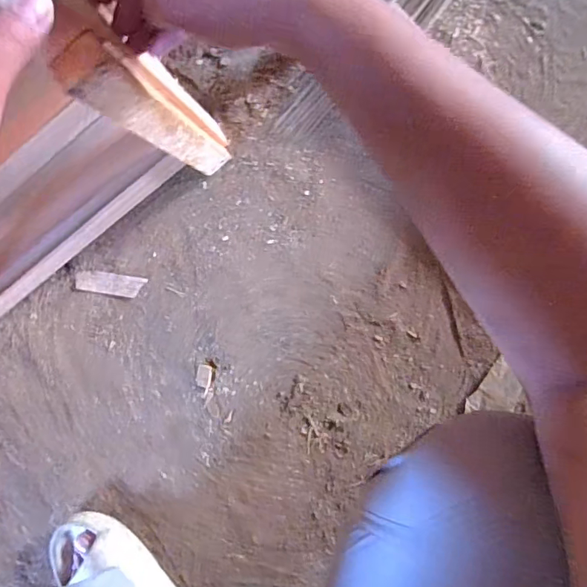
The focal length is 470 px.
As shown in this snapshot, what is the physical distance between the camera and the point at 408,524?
9.78 inches

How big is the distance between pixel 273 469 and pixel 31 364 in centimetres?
35.6

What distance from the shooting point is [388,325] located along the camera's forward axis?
57.7 cm

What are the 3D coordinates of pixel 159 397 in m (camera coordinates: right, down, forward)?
(-0.178, 0.138, 0.622)

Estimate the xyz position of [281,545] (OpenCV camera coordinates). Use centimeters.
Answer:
(-1.5, 31.9, 59.5)

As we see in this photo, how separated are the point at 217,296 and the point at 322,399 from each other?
0.187 meters

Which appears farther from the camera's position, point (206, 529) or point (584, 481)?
point (206, 529)

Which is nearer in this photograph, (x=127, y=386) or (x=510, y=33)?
(x=510, y=33)

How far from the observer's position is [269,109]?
1.902 feet

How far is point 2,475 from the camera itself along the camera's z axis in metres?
0.659

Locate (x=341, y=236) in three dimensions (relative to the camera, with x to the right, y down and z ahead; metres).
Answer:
(0.058, -0.070, 0.577)

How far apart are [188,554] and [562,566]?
53.9cm

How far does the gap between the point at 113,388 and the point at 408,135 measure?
0.535 m

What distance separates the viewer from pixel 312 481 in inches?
23.22

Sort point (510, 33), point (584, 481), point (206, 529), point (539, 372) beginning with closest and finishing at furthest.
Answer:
point (584, 481), point (539, 372), point (510, 33), point (206, 529)

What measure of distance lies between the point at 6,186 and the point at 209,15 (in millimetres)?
462

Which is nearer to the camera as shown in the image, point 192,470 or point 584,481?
point 584,481

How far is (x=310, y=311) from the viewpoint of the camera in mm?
590

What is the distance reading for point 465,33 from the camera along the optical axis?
54.4cm

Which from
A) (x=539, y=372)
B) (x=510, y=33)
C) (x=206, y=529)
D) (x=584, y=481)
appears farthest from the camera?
(x=206, y=529)

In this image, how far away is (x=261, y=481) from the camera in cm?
60.0

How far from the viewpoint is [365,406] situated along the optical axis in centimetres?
58.6

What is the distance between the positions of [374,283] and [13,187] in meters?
0.468
